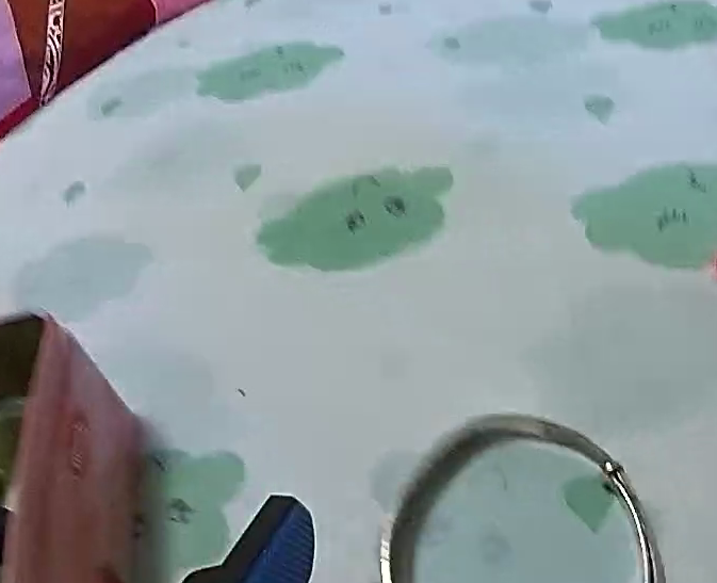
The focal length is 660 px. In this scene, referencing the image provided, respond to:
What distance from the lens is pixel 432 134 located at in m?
0.23

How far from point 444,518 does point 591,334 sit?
62 mm

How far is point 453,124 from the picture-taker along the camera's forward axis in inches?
9.25

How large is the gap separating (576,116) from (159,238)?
15.9 cm

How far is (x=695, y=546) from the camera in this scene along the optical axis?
0.395ft

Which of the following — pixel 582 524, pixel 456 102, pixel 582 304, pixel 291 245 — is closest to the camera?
pixel 582 524

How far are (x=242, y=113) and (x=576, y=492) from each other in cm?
21.0

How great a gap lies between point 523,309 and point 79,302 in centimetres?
15.7

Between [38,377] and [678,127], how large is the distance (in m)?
0.21

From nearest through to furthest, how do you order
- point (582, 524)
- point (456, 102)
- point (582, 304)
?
point (582, 524) < point (582, 304) < point (456, 102)

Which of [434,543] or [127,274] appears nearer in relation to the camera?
[434,543]

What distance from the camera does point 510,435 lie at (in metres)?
0.15

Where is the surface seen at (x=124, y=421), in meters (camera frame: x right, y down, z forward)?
(-0.067, 0.035, 0.174)

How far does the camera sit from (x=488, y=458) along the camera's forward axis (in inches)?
5.91

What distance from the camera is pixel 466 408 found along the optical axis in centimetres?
16.0

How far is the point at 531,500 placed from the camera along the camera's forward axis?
140 mm

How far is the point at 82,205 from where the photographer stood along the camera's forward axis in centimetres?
26.5

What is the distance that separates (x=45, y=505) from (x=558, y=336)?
133mm

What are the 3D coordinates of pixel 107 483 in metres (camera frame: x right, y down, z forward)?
(-0.067, 0.047, 0.156)

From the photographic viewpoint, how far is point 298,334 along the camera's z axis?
19.0 cm

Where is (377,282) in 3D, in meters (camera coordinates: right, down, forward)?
(0.006, -0.002, 0.195)

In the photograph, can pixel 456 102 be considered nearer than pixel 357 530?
No
